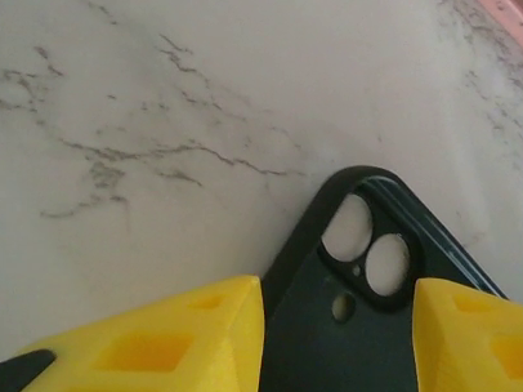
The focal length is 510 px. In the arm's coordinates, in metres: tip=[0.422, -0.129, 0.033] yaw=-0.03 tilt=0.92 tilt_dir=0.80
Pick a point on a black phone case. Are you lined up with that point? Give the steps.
Black phone case: at (338, 384)
Spot straight below the gripper: (282, 291)
Error right in the picture ≈ 0.018 m
Error up in the picture ≈ -0.023 m
Picture right, in the arm's axes = (cos(yaw), sin(yaw)) = (cos(-0.03), sin(-0.03)) = (1.000, -0.030)
Picture up, in the arm's axes = (-sin(yaw), cos(yaw)) = (0.030, 1.000)
Move = error right * picture right + error up * picture up = 0.018 * (1.000, -0.030) + (-0.023) * (0.030, 1.000) = (0.017, -0.024) m
New position = tip + move = (0.422, -0.129) + (0.017, -0.024) = (0.439, -0.153) m
Distance to move = sqrt(0.017^2 + (-0.024)^2) = 0.029 m
Lined up (within 0.02 m)? 0.029 >= 0.02, so no
